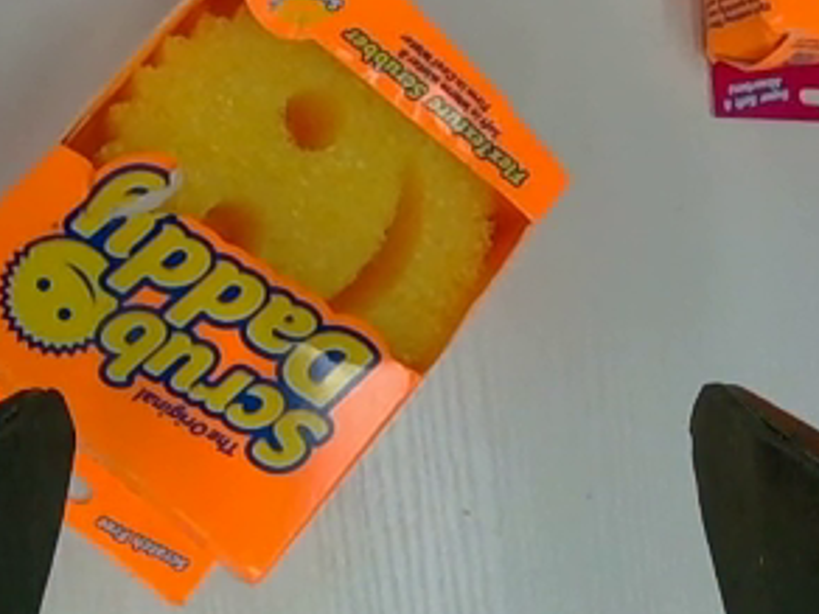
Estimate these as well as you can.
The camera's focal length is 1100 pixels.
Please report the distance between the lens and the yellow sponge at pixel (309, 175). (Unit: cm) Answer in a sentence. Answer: From the lens, the yellow sponge at pixel (309, 175) is about 27.0 cm away.
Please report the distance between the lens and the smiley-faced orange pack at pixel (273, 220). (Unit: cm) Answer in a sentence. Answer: From the lens, the smiley-faced orange pack at pixel (273, 220) is about 26.6 cm away.
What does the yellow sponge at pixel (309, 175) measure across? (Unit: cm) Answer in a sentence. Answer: The width of the yellow sponge at pixel (309, 175) is 5.1 cm.
